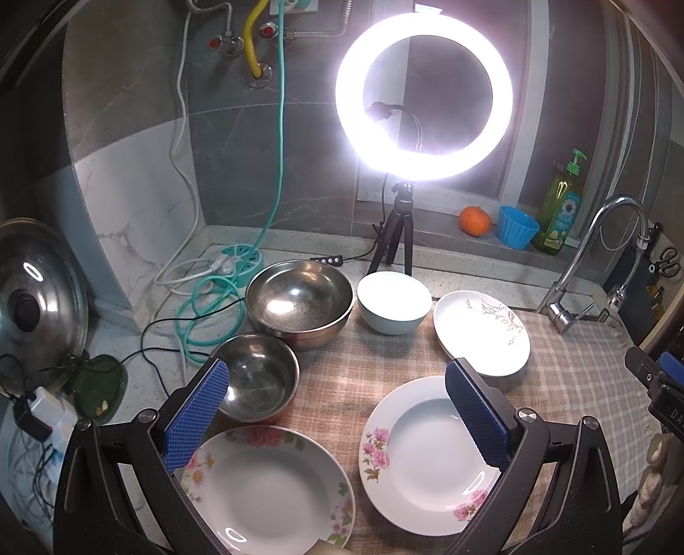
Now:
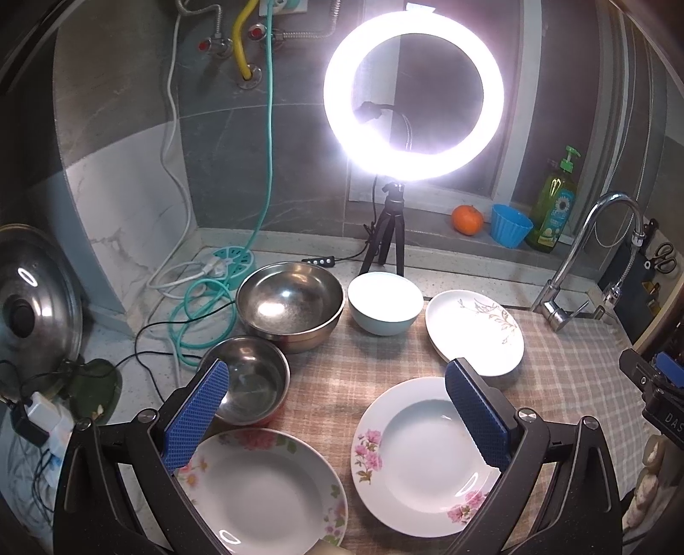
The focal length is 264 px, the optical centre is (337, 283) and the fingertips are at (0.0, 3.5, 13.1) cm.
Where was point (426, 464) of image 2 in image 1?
[433, 462]
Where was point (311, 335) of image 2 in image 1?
[320, 333]
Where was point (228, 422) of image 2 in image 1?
[235, 419]
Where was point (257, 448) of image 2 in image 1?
[265, 445]
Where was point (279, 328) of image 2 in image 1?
[288, 325]
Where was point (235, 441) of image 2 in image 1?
[242, 438]
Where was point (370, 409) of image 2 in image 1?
[378, 407]
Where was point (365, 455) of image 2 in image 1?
[373, 453]
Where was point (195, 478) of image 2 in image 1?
[201, 475]
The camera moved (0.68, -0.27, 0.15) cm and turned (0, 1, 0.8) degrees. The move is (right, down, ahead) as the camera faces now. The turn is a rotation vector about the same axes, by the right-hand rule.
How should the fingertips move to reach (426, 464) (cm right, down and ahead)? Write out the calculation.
In image 1: (433, 462)
Lens distortion: too large to triangulate
Depth ≈ 24.0 cm
Right of the camera ≈ 10.4 cm
Down from the camera ≈ 21.0 cm
From the fingertips = (right, down, depth) − fingertips = (10.4, 21.0, 24.0) − (0.0, 3.5, 13.1) = (10.4, 17.5, 10.9) cm
Would the fingertips close on that exact spot? no
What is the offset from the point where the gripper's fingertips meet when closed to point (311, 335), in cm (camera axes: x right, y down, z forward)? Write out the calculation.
In image 1: (320, 333)
Lens distortion: small
With the camera's turn undone = (320, 333) rotated by (0, -1, -0.8) degrees = (316, 333)
Parallax in x = 316 − 311 = 5 px, too small to triangulate
Depth ≈ 30.1 cm
Right of the camera ≈ -3.0 cm
Down from the camera ≈ 6.1 cm
From the fingertips = (right, down, depth) − fingertips = (-3.0, 6.1, 30.1) − (0.0, 3.5, 13.1) = (-3.0, 2.6, 17.0) cm
Would the fingertips close on that exact spot? no
